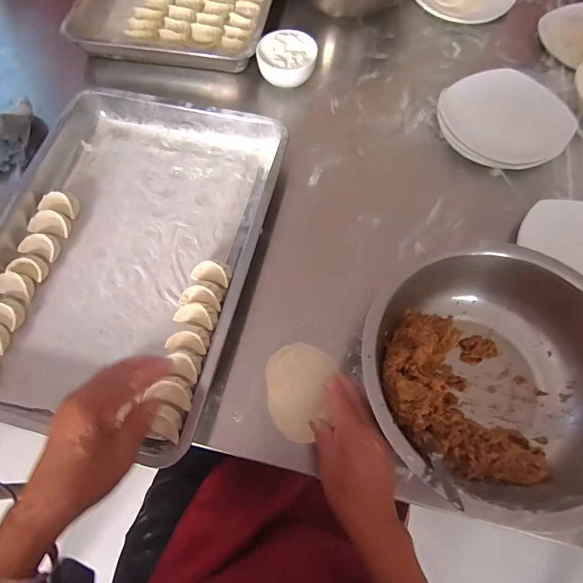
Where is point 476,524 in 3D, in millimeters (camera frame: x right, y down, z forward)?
(473, 601, 991)

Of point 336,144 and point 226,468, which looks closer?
point 226,468

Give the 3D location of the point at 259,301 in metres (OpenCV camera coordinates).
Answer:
(-0.047, 0.015, 0.543)

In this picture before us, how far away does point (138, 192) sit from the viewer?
1.851ft

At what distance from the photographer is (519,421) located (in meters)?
0.457

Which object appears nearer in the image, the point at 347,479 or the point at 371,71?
the point at 347,479

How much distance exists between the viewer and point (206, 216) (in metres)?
0.555

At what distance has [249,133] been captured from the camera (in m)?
0.598

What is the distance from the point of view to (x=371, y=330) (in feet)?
1.344

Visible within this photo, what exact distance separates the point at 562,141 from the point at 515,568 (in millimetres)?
968

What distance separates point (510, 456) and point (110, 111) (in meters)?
0.727

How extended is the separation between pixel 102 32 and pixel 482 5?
0.718 m

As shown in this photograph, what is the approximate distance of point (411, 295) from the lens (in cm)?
46.9

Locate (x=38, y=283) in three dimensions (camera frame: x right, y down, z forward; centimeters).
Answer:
(-34.2, -0.9, 49.7)

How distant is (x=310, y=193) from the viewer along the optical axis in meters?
0.584

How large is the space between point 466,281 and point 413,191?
0.177 meters

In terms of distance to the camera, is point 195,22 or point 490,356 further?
point 195,22

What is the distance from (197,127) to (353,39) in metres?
0.392

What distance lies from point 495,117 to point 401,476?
52.9 centimetres

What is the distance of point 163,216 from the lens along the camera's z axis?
0.551 meters

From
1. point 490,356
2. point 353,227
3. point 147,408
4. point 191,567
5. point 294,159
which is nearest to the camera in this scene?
point 147,408

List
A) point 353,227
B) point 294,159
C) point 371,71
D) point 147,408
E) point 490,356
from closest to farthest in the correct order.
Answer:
point 147,408 → point 490,356 → point 353,227 → point 294,159 → point 371,71

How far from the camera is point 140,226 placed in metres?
0.544
